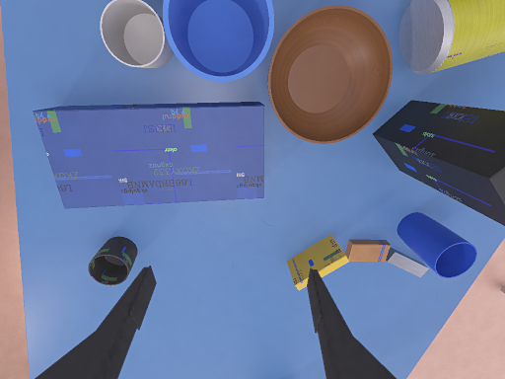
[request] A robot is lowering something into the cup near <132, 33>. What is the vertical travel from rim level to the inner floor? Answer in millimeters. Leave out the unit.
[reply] 44
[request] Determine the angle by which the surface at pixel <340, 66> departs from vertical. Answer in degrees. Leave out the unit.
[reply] 90
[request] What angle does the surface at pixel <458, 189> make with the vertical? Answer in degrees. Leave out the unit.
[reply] 0
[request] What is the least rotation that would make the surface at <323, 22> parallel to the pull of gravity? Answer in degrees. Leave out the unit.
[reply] 35
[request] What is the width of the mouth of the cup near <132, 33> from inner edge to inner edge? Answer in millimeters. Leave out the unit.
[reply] 43
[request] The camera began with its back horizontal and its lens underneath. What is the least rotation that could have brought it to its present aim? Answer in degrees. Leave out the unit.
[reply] 23
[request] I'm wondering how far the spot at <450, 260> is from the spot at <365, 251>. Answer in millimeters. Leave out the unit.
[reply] 92
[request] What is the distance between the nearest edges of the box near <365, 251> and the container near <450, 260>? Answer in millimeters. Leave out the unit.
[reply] 17
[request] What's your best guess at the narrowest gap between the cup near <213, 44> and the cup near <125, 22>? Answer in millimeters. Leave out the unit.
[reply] 5
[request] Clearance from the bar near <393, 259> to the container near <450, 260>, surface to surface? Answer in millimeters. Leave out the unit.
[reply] 17
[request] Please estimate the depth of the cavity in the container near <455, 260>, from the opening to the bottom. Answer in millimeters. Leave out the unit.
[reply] 63
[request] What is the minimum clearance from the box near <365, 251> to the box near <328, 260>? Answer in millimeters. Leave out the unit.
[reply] 19
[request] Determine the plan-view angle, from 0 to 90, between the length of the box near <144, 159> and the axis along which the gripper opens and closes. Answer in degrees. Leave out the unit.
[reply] 1
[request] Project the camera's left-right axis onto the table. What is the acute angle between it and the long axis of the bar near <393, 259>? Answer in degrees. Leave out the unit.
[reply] 29
